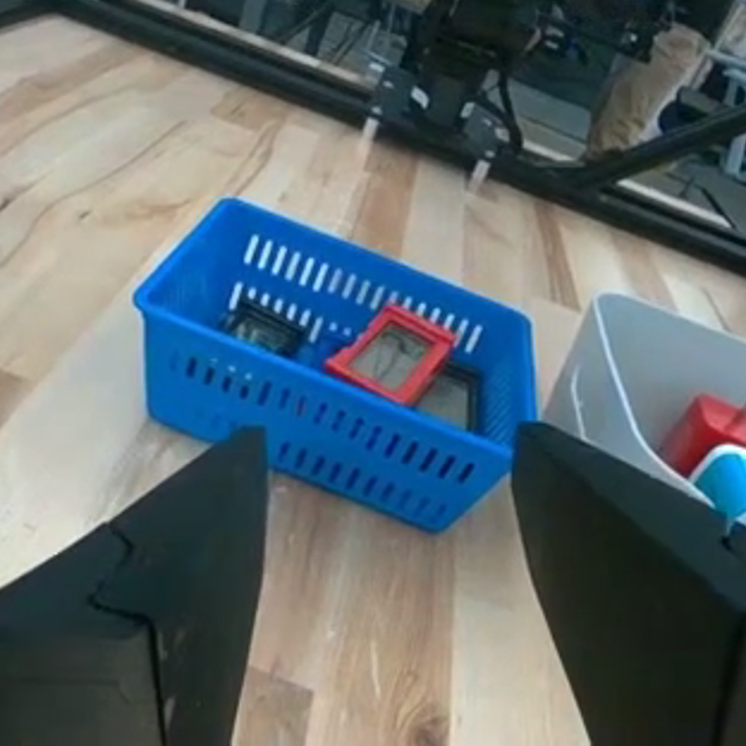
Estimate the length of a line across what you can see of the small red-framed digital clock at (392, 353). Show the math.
Actual size: about 3.5 cm
Edges: (360, 337), (435, 374)
Size in the image = sqrt((435 - 360)^2 + (374 - 337)^2) = 84 px
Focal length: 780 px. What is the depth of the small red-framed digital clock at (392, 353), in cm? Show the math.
Distance from the camera = focal length * actual size / size in the image = 780 * 3.5 / 84 = 32.5 cm
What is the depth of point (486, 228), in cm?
61.3
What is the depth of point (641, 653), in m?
0.072
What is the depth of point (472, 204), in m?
0.646
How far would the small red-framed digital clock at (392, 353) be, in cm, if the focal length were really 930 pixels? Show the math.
Distance from the camera = focal length * actual size / size in the image = 930 * 3.5 / 84 = 38.8 cm
